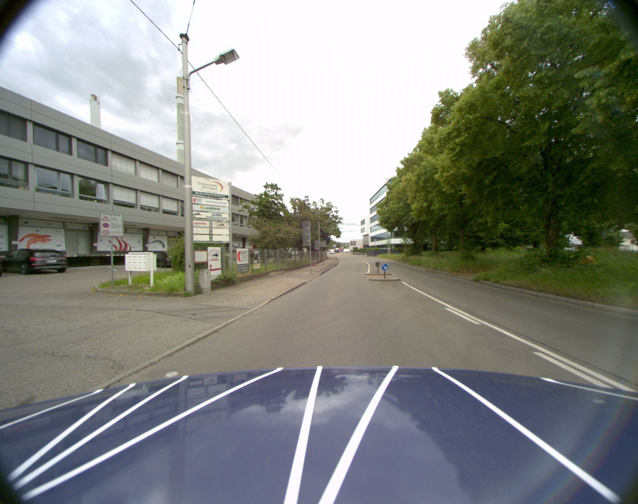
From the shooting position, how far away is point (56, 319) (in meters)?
5.73

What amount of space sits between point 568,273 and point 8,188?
118 feet

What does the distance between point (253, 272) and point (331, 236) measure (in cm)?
4023

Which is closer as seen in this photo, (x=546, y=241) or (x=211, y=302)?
(x=211, y=302)

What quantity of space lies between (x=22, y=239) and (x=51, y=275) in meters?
6.59

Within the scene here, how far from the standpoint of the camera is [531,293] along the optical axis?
9.19 metres

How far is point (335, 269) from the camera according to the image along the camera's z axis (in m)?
27.1

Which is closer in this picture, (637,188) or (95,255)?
(637,188)

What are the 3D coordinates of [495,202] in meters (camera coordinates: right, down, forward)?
(10.30, -3.03, 13.16)

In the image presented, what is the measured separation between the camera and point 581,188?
9147 mm

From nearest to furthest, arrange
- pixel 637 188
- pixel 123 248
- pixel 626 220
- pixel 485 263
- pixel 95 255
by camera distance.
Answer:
pixel 637 188 < pixel 626 220 < pixel 485 263 < pixel 95 255 < pixel 123 248

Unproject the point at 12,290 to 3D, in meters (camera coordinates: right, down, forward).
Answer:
(-13.30, 1.54, 9.70)

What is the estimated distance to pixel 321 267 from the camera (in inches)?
1080

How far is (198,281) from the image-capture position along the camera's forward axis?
332 inches

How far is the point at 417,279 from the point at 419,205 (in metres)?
7.39

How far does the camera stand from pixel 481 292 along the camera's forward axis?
33.5 ft

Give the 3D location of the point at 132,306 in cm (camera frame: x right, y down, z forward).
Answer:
(-594, 163, 707)

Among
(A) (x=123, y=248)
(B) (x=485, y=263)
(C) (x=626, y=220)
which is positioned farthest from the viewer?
(A) (x=123, y=248)

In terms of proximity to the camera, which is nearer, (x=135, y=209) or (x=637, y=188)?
(x=637, y=188)

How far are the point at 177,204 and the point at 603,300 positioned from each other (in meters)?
34.8

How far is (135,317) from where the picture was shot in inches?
235

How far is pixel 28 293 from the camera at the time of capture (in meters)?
8.92

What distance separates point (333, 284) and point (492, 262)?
40.8 ft
